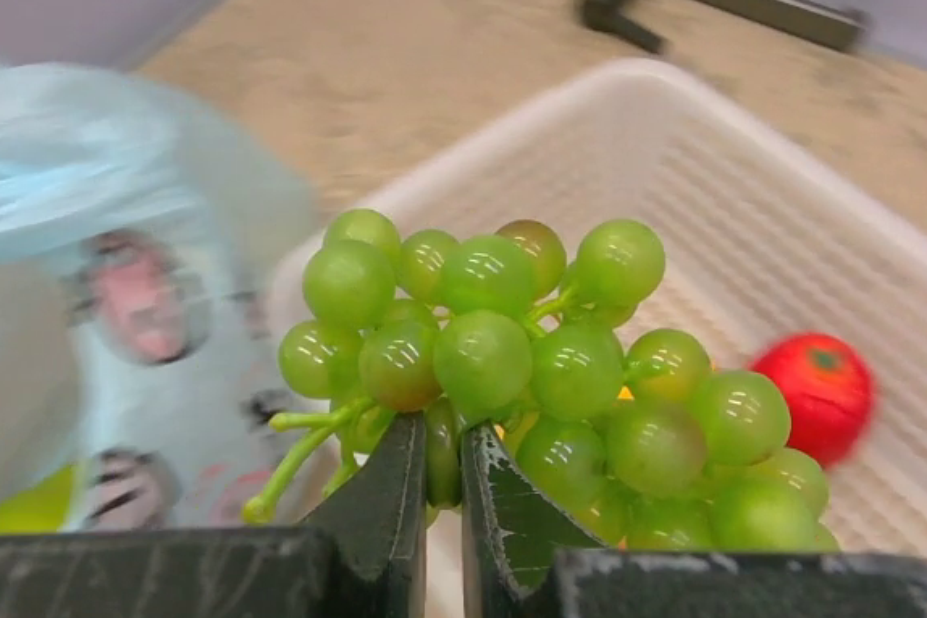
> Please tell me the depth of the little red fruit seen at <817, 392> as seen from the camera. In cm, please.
about 32.1 cm
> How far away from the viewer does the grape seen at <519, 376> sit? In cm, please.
about 12.4 cm
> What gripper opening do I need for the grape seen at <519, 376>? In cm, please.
about 1.8 cm
